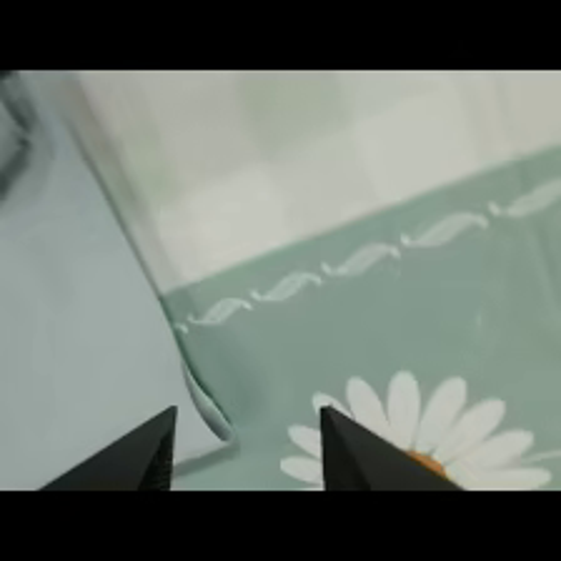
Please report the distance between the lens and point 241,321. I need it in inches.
Looks like 11.8in.
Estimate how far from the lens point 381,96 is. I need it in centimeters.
About 25.3cm from the camera.
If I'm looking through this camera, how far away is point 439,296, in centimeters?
Looks like 27.2cm.
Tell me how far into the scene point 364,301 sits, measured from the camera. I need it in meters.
0.281m.
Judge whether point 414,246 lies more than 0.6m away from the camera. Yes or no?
no
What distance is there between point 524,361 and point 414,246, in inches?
About 3.0in.
